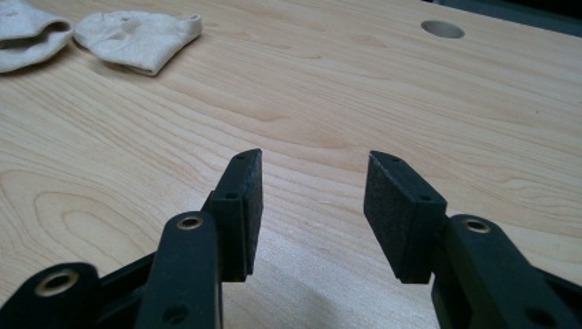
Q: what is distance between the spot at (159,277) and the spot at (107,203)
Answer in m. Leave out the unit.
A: 0.120
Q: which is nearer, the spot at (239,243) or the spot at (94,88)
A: spot at (239,243)
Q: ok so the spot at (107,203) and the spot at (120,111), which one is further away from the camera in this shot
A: spot at (120,111)
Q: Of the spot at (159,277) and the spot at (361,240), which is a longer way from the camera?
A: spot at (361,240)
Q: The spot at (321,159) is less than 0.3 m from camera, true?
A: yes
